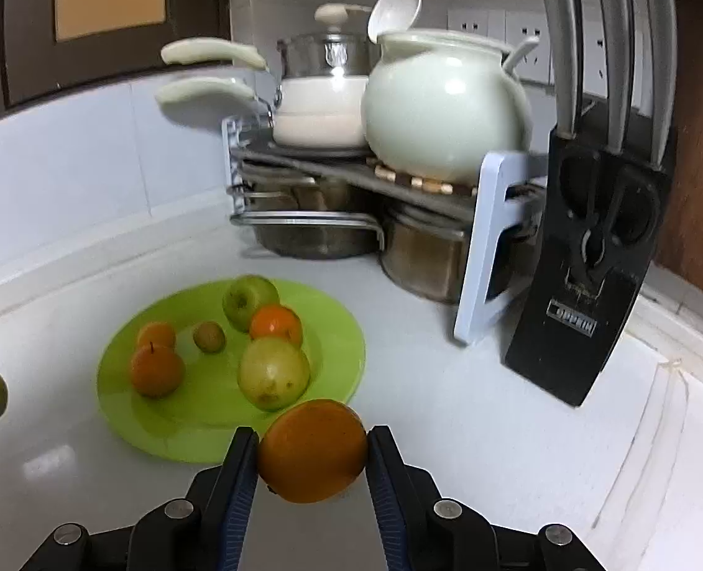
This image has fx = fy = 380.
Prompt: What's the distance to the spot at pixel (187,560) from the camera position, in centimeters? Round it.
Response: 5cm

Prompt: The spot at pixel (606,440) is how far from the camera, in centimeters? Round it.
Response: 23cm

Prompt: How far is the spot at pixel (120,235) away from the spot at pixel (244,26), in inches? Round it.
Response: 14in

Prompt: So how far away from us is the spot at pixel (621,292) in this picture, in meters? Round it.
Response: 0.22m

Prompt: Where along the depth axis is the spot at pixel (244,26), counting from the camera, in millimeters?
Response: 474mm

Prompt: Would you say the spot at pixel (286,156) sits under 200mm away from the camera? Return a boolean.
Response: false

